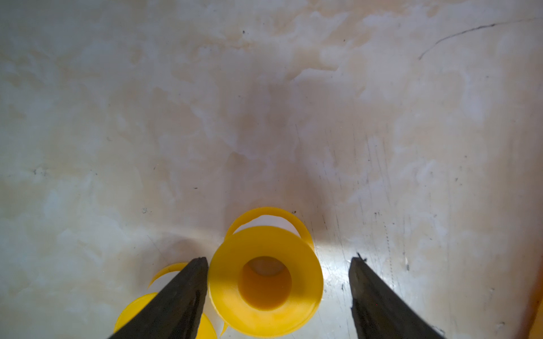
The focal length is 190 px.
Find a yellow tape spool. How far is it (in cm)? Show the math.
Position in the image: (266, 305)
Endpoints: (209, 291), (316, 257)
Size in the image = sqrt((316 - 209)^2 + (291 - 257)^2) = 112 px
Physical size: about 5.4 cm
Distance from the camera = focal length * physical size / size in the image = 190 * 5.4 / 112 = 9.2 cm
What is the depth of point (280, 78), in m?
0.10
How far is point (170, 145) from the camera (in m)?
0.11
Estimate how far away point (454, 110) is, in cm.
10.3
